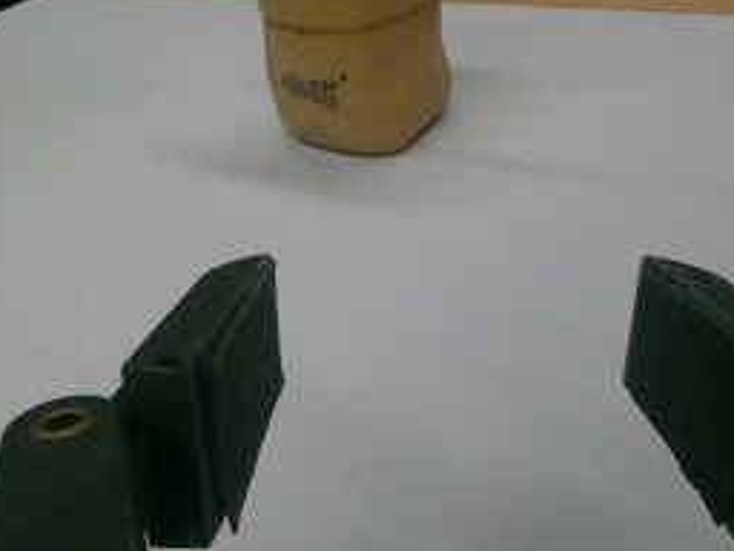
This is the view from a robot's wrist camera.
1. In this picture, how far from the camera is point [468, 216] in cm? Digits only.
23.7
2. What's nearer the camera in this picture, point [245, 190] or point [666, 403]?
point [666, 403]
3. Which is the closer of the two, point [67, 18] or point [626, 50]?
point [626, 50]
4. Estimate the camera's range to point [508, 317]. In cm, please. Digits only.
19.5
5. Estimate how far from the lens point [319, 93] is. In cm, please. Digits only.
26.6
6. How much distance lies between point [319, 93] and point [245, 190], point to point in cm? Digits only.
5.4
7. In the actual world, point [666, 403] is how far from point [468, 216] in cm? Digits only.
15.7
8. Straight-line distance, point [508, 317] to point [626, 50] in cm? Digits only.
20.3
